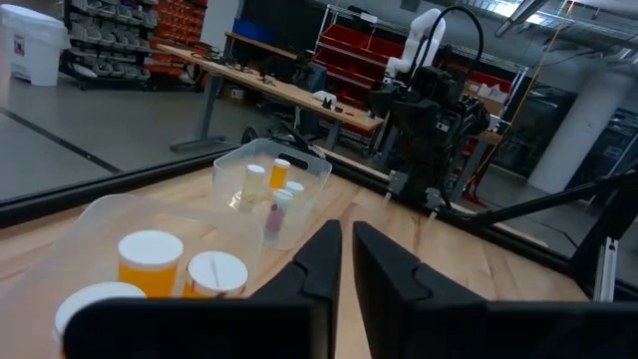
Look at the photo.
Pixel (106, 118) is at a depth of 295 cm.
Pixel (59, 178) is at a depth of 193 cm.
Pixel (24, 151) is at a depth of 207 cm.
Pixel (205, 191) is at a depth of 50 cm.
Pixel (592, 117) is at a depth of 411 cm.
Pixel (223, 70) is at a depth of 247 cm.
